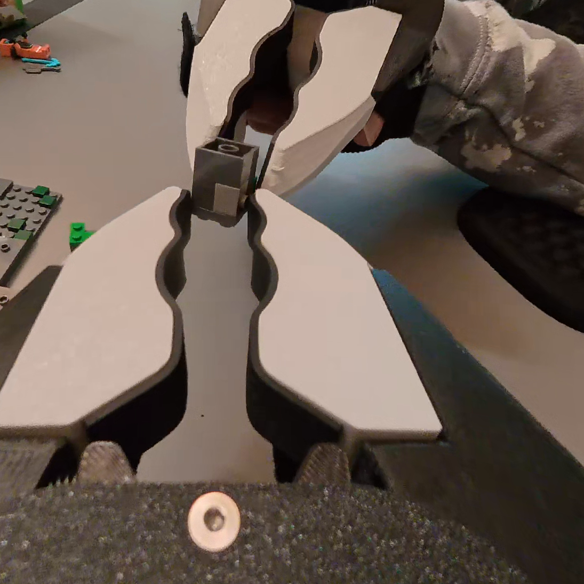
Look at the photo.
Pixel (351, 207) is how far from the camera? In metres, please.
Roughly 0.316 metres from the viewpoint.
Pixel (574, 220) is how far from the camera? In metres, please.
Roughly 0.325 metres from the viewpoint.
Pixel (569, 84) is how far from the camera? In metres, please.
Roughly 0.266 metres from the viewpoint.
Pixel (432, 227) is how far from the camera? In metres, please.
Roughly 0.320 metres from the viewpoint.
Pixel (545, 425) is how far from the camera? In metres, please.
Roughly 0.242 metres from the viewpoint.
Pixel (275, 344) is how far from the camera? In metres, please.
Roughly 0.079 metres from the viewpoint.
